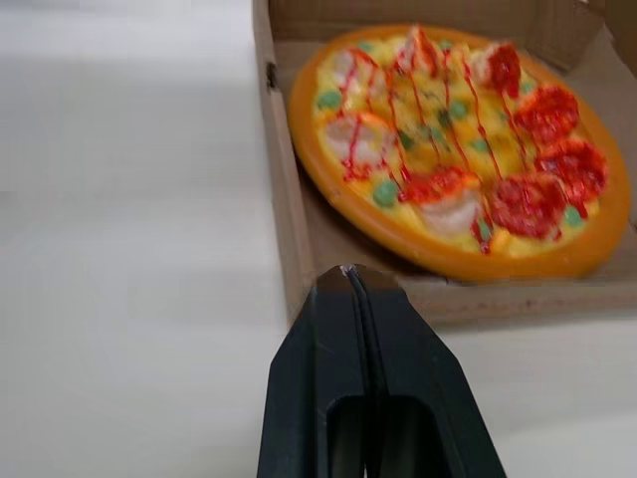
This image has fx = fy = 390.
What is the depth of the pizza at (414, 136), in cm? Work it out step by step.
Actual span: about 14.5 cm
Edges: (307, 117), (608, 171)
Span in the image = sqrt((608 - 307)^2 + (171 - 117)^2) = 306 px
Distance from the camera = focal length * actual span / span in the image = 390 * 14.5 / 306 = 18.5 cm
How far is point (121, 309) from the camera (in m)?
0.135
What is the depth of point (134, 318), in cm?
13.4
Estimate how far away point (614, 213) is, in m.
0.175
